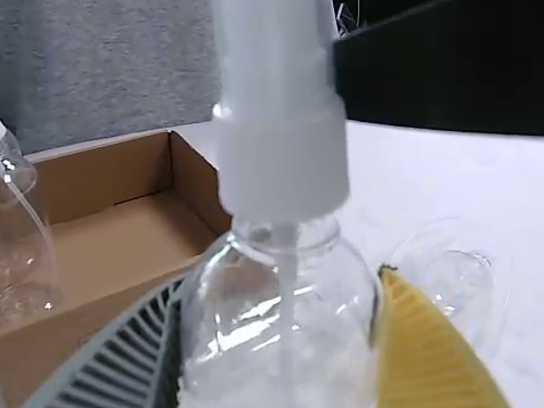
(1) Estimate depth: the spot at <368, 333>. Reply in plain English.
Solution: From the lens, the spot at <368, 333> is about 10.5 cm away.
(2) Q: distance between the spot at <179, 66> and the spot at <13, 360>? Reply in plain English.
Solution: Straight-line distance, the spot at <179, 66> to the spot at <13, 360>: 31.4 cm.
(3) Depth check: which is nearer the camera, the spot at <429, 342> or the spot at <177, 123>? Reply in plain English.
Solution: Checking the spot at <429, 342> against the spot at <177, 123>, the one with less depth is the spot at <429, 342>.
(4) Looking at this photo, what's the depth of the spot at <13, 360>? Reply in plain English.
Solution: The camera is separated from the spot at <13, 360> by 23.9 cm.
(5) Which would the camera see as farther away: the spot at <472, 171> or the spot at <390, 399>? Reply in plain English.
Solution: Looking at the spot at <472, 171> and the spot at <390, 399>, the one further back is the spot at <472, 171>.
